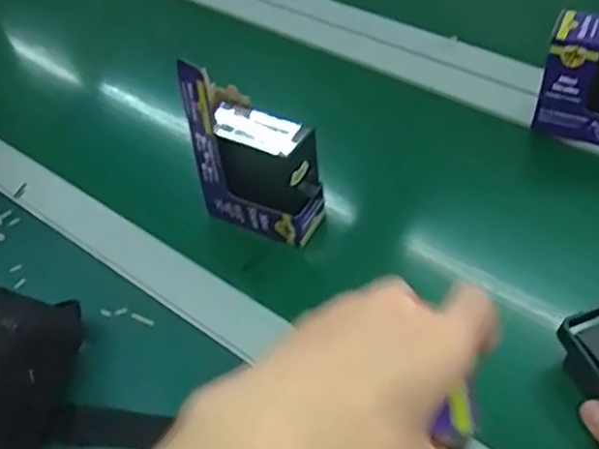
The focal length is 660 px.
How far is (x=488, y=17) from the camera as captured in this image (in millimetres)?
1249

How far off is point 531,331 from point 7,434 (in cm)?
36.1

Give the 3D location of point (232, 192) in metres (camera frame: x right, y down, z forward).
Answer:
(-0.054, -0.026, 0.537)

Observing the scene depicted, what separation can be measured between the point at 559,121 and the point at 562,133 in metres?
0.012

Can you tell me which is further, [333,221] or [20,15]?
[20,15]

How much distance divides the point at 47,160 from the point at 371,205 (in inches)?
47.77

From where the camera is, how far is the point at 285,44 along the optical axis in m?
1.271

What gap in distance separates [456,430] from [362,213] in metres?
1.051

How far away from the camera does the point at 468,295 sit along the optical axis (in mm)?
314

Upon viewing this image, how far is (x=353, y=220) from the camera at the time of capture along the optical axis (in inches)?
53.13

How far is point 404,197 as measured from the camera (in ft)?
4.308

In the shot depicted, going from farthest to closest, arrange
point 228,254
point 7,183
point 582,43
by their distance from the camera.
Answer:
point 228,254 > point 7,183 > point 582,43

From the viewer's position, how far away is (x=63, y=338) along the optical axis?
45.9cm

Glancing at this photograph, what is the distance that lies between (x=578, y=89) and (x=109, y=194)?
1.999 m

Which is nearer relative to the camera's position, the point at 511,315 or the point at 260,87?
the point at 511,315

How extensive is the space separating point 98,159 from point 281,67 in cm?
102.3

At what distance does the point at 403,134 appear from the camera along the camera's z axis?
1.257 m

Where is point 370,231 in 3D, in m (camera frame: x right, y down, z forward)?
(0.145, 0.015, 1.350)

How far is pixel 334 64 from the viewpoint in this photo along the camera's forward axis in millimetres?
1237

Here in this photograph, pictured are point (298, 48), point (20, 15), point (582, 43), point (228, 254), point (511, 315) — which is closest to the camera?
point (511, 315)

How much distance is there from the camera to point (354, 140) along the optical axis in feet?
4.212

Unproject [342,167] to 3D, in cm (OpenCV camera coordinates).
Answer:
(8.5, -11.3, 131.3)

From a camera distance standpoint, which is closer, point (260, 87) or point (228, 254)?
point (260, 87)
